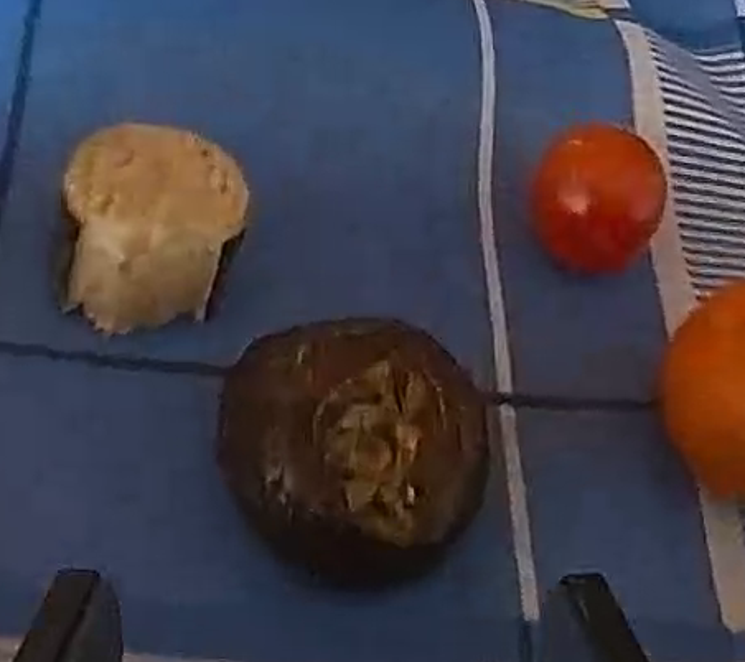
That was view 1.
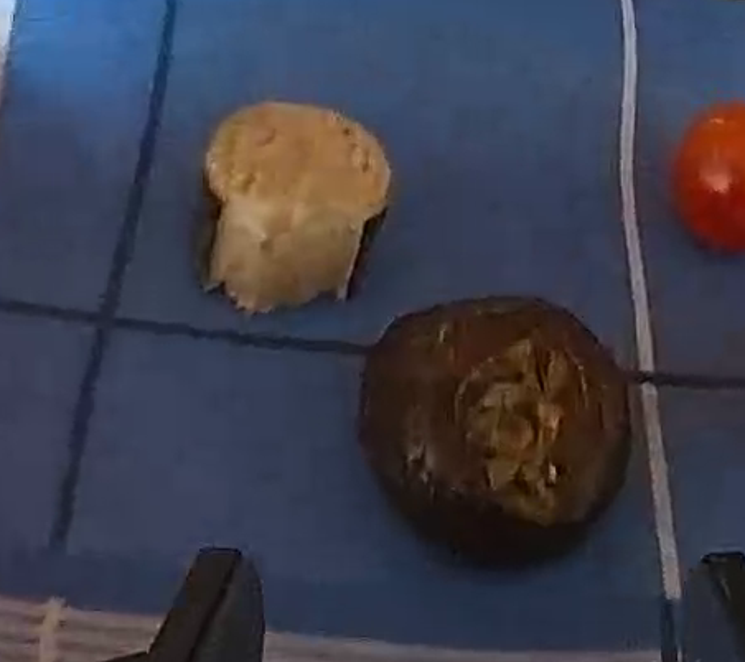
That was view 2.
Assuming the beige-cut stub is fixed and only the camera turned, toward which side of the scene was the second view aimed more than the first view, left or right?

left

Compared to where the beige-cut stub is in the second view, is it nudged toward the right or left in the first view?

left

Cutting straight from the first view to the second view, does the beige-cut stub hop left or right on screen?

right

